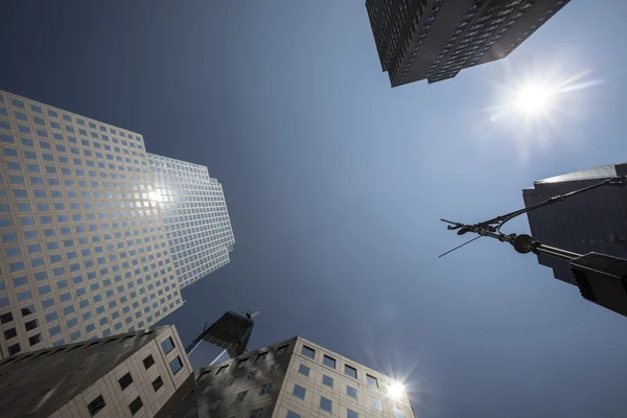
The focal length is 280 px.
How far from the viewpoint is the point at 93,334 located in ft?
176

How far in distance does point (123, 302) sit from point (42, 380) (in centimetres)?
3375

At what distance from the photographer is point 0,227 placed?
43.1 m

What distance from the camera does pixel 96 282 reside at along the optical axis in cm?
5656

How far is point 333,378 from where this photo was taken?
113ft

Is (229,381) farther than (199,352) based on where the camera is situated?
No

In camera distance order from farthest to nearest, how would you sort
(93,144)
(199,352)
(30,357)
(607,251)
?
(199,352), (93,144), (607,251), (30,357)

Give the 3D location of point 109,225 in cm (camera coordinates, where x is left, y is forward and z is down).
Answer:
(4462, 6175, 354)

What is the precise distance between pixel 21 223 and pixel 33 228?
193cm

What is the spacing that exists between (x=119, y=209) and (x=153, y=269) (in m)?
17.0

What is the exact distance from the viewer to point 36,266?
153ft

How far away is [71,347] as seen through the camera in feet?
135

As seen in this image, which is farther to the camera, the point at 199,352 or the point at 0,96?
the point at 199,352

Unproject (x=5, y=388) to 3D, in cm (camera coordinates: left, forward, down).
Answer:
(3301, 3033, 1922)

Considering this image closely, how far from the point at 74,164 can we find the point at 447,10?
8333 centimetres

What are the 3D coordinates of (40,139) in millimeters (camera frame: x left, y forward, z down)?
(49923, 51656, -12695)

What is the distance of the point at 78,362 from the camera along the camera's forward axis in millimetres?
33438

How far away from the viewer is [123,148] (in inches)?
2832

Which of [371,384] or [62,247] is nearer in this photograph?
[371,384]

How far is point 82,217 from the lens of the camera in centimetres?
5603

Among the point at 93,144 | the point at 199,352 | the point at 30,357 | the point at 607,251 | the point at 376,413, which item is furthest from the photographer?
the point at 199,352

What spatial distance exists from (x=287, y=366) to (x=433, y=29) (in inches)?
2960

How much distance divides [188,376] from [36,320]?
2922cm
